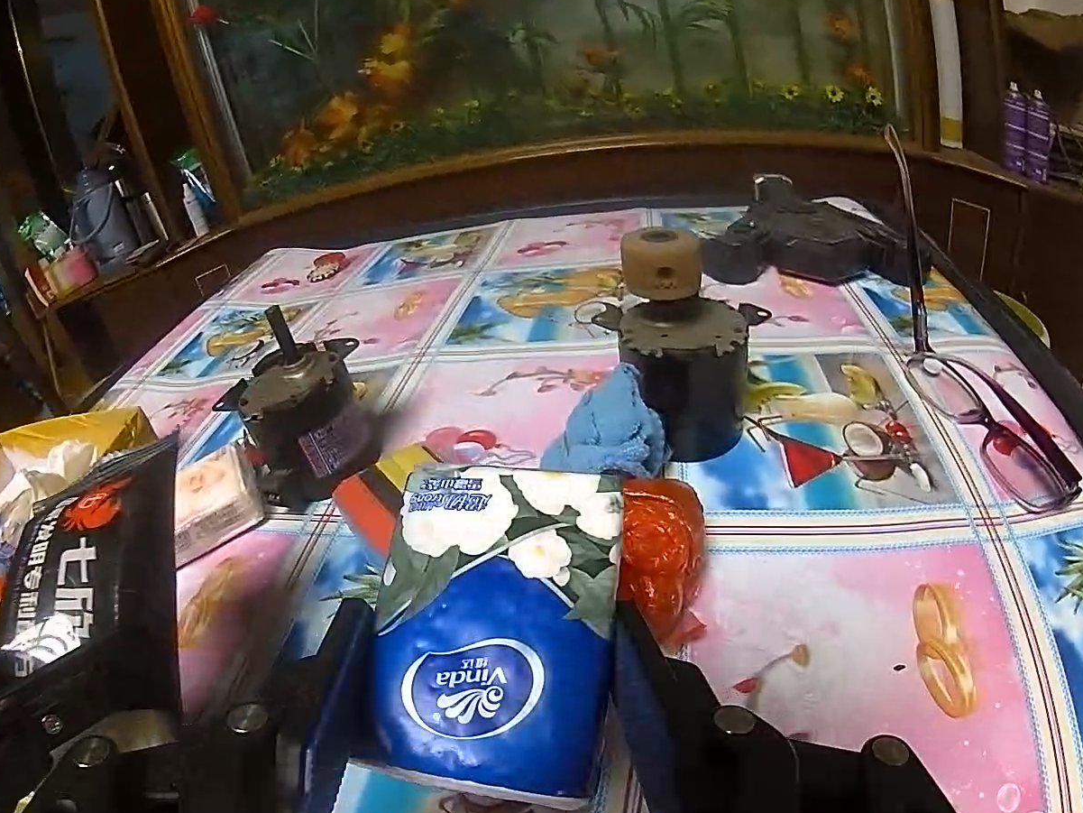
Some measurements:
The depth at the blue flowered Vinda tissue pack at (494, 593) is 11.1 cm.
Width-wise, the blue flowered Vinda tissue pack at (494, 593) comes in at 4.9 cm.
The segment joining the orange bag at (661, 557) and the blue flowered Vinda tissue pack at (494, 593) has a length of 7.5 cm.
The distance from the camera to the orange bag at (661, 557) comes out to 16.3 cm.
